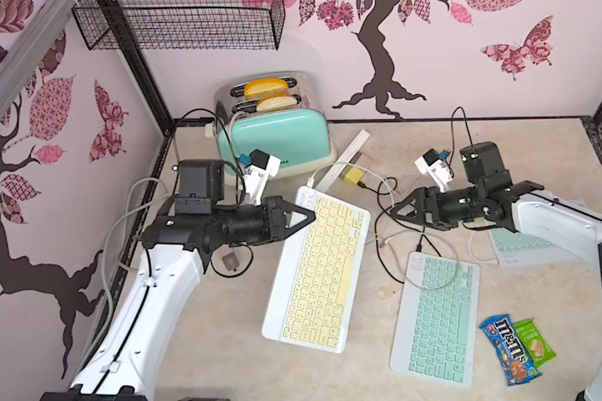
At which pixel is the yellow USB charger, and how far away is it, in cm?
(352, 174), 108.9 cm
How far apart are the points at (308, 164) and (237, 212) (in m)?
0.41
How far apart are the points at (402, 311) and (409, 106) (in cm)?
56.5
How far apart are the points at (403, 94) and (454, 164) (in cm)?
23.8
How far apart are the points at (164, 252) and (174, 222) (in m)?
0.05
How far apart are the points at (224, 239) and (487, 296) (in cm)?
54.4
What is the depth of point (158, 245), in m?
0.54
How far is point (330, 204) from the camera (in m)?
0.79
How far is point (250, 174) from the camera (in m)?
0.72
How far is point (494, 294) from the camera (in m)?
0.92
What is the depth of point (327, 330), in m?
0.74
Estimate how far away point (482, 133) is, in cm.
121.3
